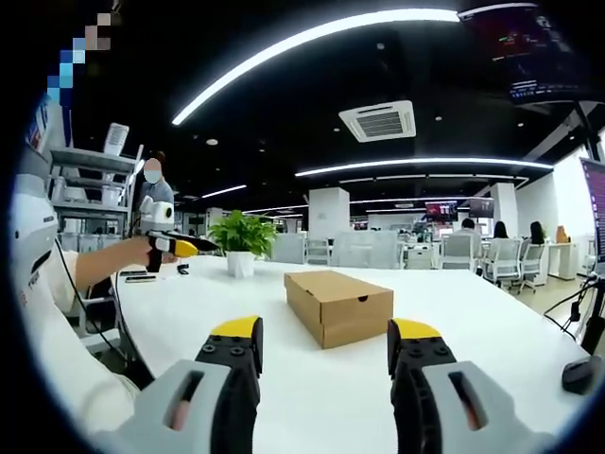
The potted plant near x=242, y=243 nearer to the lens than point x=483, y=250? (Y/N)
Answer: Y
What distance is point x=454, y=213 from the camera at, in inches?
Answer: 111.9 in
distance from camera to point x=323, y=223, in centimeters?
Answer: 532.5 cm
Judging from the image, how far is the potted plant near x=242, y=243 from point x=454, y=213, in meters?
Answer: 3.373 m
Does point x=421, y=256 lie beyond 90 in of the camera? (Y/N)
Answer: Y
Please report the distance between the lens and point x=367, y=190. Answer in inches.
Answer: 217.6 in
